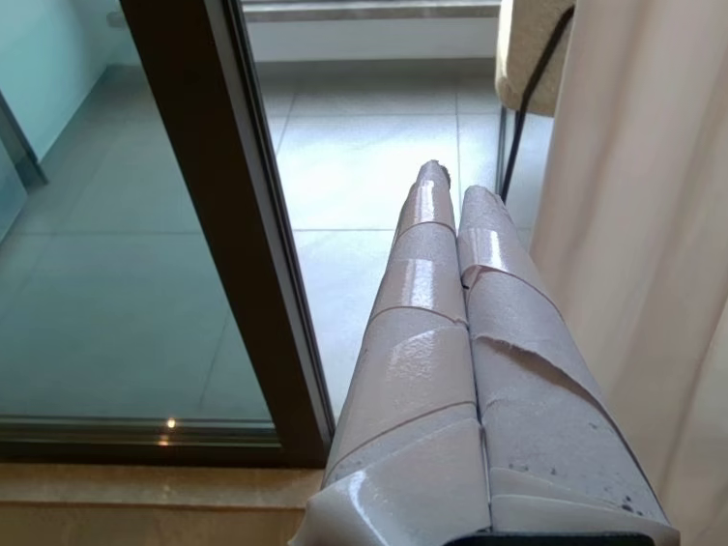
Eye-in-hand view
Question: What is the distance between the camera and pixel (232,124) in centimetres?
Answer: The depth of pixel (232,124) is 62 cm.

Question: In this photo, does the beige chair at pixel (537,13) lie less than 50 cm from the point the shot was taken from? Reply YES or NO.
Answer: NO

Question: Pixel (5,122) — depth in centimetres?
Answer: The range from the camera to pixel (5,122) is 67 cm.

Question: How far is the beige chair at pixel (537,13) from pixel (424,75) in centimetres?
Answer: In the real scene, the beige chair at pixel (537,13) and pixel (424,75) are separated by 98 cm, point to point.

Question: Pixel (424,75) vs pixel (334,168): is the first one nearer the camera? Reply YES or NO.
Answer: NO

Question: Need the farther of pixel (275,369) and pixel (534,92) from the camera.
Answer: From the camera's viewpoint, the farther of pixel (275,369) and pixel (534,92) is pixel (534,92).

Question: I'd like the distance from the camera to pixel (192,277). [centimetres]
Answer: The distance from the camera to pixel (192,277) comes out to 83 cm.

Question: Please determine how far apart pixel (232,124) and pixel (275,369) are. [centimetres]
Answer: The 3D distance between pixel (232,124) and pixel (275,369) comes to 44 cm.

